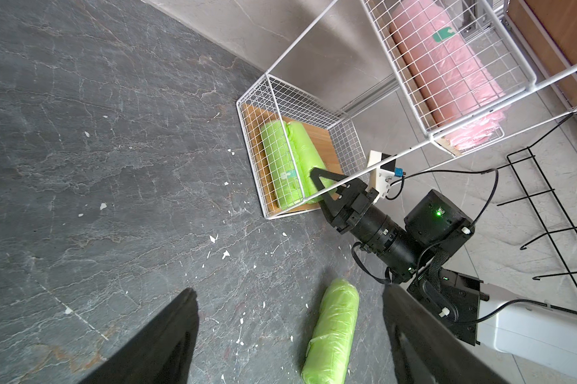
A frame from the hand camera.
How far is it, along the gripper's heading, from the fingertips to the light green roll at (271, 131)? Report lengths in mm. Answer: 280
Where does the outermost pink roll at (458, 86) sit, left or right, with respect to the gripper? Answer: right
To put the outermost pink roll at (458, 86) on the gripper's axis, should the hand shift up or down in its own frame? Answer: up
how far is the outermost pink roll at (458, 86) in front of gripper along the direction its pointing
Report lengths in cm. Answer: 15.2
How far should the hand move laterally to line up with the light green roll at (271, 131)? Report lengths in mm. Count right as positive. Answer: -32
